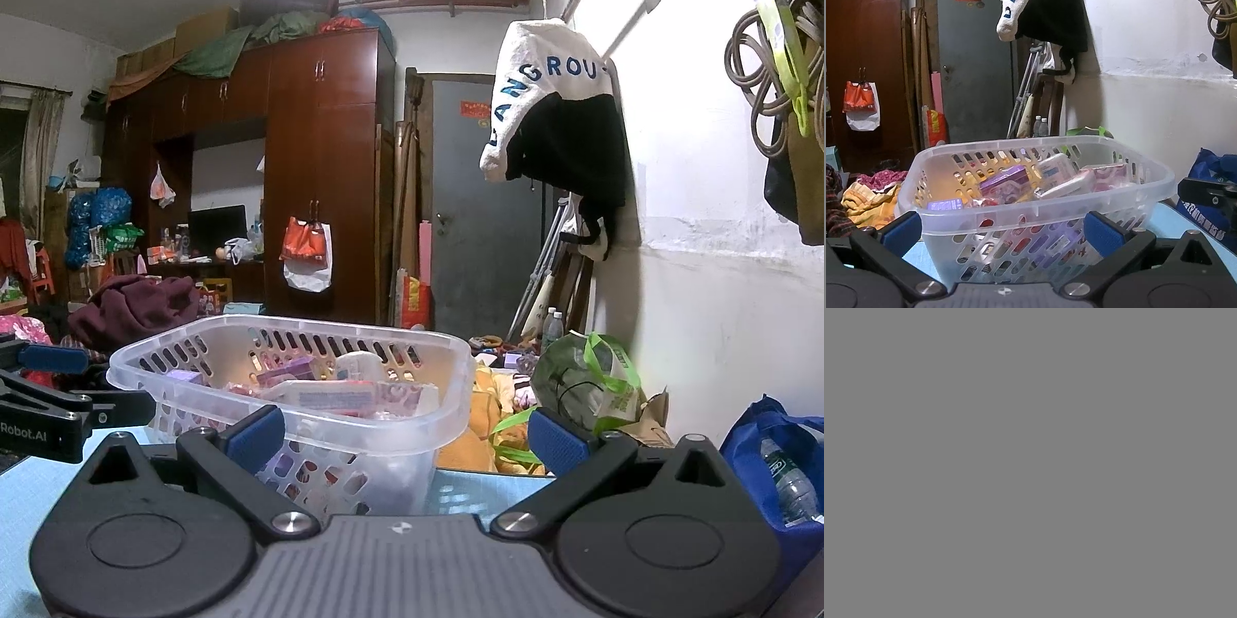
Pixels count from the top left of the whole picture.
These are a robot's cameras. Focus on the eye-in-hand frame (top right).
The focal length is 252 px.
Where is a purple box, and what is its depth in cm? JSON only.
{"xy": [1005, 183], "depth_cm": 33.0}
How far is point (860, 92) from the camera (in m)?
1.914
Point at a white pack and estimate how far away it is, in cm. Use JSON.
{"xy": [1064, 185], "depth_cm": 24.7}
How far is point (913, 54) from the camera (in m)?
2.266
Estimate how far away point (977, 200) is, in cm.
31.7
